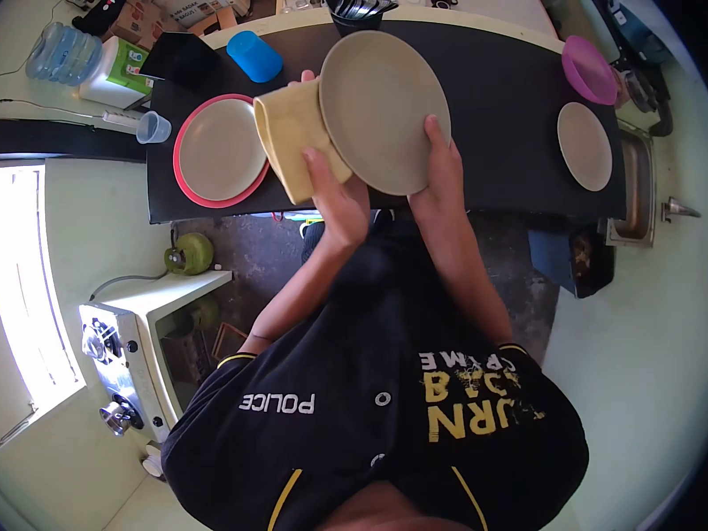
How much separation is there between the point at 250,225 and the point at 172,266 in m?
0.566

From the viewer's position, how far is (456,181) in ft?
0.947

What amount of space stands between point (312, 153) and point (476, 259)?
0.231 m

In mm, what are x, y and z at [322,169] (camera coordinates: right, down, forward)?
(-26, -81, 218)

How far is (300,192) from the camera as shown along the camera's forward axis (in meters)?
0.231

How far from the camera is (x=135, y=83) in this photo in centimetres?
73.1

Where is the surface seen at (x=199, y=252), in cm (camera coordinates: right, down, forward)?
(-93.1, -7.9, 146.4)

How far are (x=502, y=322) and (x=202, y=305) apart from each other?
174.6 cm

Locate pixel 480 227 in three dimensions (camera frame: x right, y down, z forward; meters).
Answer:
(0.719, -0.215, 1.420)

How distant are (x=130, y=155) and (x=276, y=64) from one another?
1.472 meters

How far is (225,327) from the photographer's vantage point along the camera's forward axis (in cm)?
173.9

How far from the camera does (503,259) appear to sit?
149.8 centimetres

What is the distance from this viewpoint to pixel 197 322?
4.753ft

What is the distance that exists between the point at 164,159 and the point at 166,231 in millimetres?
1075

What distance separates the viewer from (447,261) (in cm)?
32.2

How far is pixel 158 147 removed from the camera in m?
0.461

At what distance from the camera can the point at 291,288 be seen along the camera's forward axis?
0.363 meters
